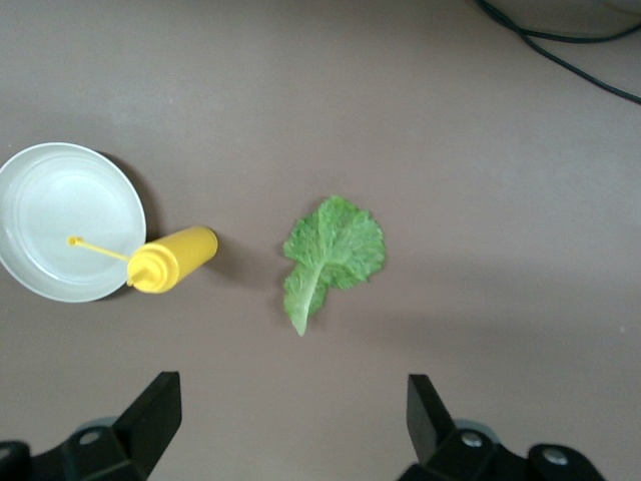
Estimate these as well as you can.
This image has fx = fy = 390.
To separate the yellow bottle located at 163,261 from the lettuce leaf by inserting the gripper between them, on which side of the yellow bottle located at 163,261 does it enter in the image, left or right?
right
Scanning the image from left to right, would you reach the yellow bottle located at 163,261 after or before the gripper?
before
